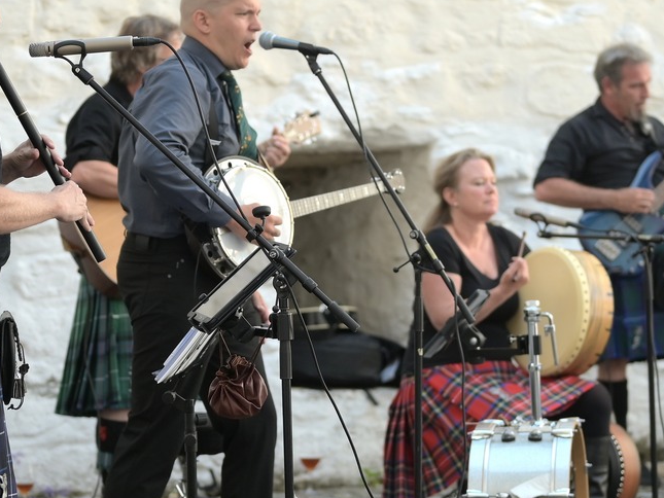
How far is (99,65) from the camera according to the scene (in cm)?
694

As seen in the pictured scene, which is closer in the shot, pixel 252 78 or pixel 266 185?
pixel 266 185

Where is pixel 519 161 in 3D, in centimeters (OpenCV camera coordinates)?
(90, -42, 786)

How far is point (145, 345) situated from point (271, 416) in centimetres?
42

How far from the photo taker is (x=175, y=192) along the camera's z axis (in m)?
4.47

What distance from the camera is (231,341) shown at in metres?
4.51

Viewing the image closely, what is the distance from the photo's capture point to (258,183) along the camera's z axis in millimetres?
4709

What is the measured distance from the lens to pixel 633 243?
23.1 ft

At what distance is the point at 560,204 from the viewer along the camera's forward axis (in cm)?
714

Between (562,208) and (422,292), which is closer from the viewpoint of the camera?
(422,292)

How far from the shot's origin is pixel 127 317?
6073 millimetres

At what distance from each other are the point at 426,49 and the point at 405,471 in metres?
2.60

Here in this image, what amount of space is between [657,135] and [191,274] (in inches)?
132

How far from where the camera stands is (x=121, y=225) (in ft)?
19.4

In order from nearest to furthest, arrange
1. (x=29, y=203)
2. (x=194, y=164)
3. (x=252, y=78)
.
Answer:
(x=29, y=203) < (x=194, y=164) < (x=252, y=78)

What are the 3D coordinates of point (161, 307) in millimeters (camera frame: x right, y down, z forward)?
(-490, 167, 4636)

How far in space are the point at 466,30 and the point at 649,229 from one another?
1367 millimetres

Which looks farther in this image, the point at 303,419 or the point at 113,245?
the point at 303,419

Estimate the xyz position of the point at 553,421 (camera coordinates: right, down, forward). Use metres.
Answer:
(0.77, 0.60, 5.65)

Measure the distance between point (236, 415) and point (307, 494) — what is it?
10.3 ft

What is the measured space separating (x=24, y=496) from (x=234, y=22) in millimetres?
2921

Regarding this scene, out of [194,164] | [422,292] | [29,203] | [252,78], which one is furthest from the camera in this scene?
[252,78]

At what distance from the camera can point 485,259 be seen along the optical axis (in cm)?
629
